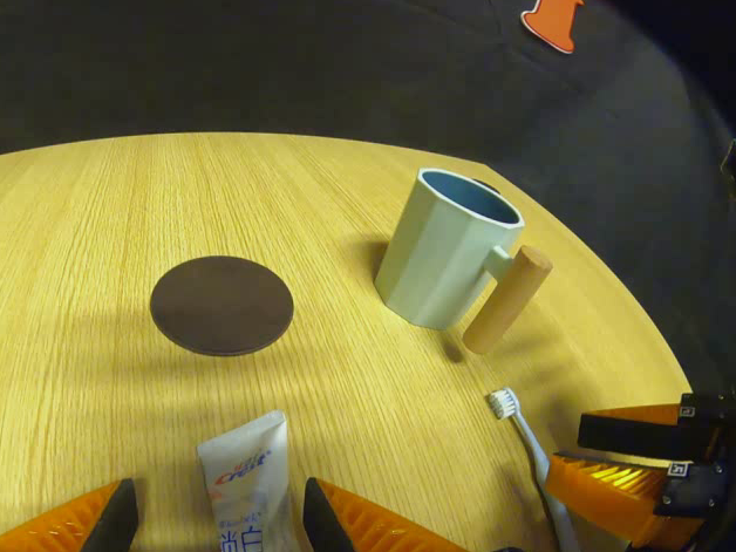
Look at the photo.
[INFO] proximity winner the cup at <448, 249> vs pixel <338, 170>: cup at <448, 249>
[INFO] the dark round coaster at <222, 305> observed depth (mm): 202
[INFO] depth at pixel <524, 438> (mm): 205
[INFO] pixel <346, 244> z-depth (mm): 297
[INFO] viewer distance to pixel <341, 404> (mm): 180
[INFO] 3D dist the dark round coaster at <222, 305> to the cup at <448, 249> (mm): 138
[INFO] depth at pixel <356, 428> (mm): 173
